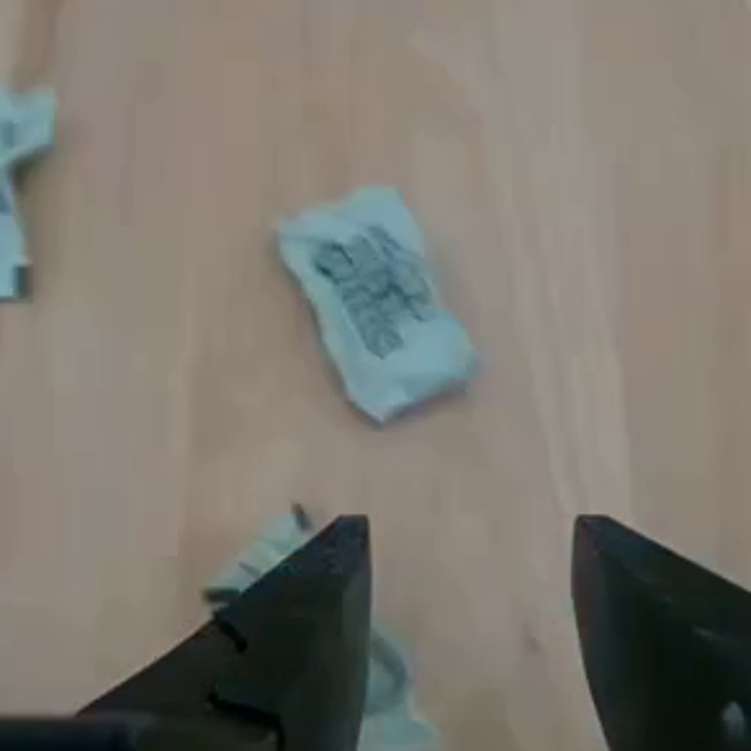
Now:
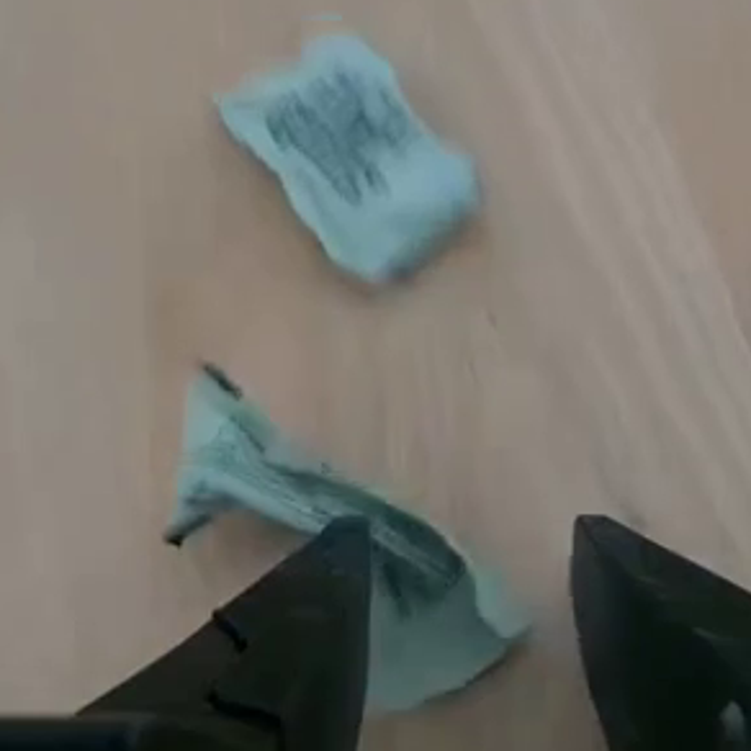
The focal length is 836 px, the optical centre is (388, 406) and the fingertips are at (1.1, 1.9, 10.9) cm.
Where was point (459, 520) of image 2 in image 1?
[410, 636]
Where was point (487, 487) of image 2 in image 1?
[436, 608]
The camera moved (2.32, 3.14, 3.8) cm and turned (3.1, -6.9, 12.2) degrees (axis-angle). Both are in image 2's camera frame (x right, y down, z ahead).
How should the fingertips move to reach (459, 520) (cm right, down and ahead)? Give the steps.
In image 1: (410, 636)
Lens distortion: small
Corrected for the turn = (410, 636) rotated by (-3.1, 6.9, -12.2) degrees = (567, 668)
Parallax in y = 668 - 520 = 148 px
Pixels from centre = 668 - 406 = 262 px
Depth = (focal length * move down - pixels from centre * move ahead) / parallax = (836 * 3.14 - 262 * 3.8) / 148 = (2625.04 - 995.6) / 148 = 1629.44 / 148 = 11.0 cm
Right of the camera = (x - centre x) * depth / focal length = (459 - 388) * 11.0 / 836 = 0.9 cm
Down from the camera = (y - centre y) * depth / focal length = (520 - 406) * 11.0 / 836 = 1.5 cm
Offset = (right, down, depth) - fingertips = (0.9, 1.5, 11.0) - (1.1, 1.9, 10.9) = (-0.2, -0.4, 0.1) cm
Between the fingers? yes
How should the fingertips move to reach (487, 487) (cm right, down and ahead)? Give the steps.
In image 1: (436, 608)
Lens distortion: small
Corrected for the turn = (436, 608) rotated by (-3.1, 6.9, -12.2) degrees = (587, 634)
Parallax in y = 634 - 487 = 147 px
Pixels from centre = 634 - 406 = 228 px
Depth = (focal length * move down - pixels from centre * move ahead) / parallax = (836 * 3.14 - 228 * 3.8) / 147 = (2625.04 - 866.4) / 147 = 1758.64 / 147 = 12.0 cm
Right of the camera = (x - centre x) * depth / focal length = (487 - 388) * 12.0 / 836 = 1.4 cm
Down from the camera = (y - centre y) * depth / focal length = (487 - 406) * 12.0 / 836 = 1.2 cm
Offset = (right, down, depth) - fingertips = (1.4, 1.2, 12.0) - (1.1, 1.9, 10.9) = (0.3, -0.7, 1.1) cm
Between the fingers? maybe
